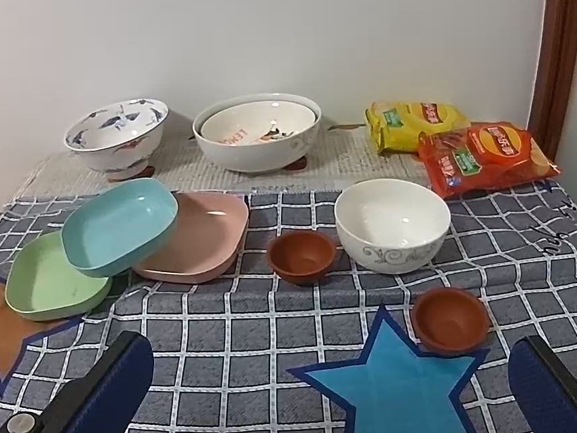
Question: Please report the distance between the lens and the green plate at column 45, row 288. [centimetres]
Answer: 40.9 centimetres

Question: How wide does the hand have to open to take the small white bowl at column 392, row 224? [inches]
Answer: 4.7 inches

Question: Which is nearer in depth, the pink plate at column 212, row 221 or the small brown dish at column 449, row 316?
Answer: the small brown dish

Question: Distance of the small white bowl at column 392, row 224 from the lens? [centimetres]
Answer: 47.4 centimetres

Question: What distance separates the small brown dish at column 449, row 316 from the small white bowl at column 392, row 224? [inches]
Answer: 5.3 inches

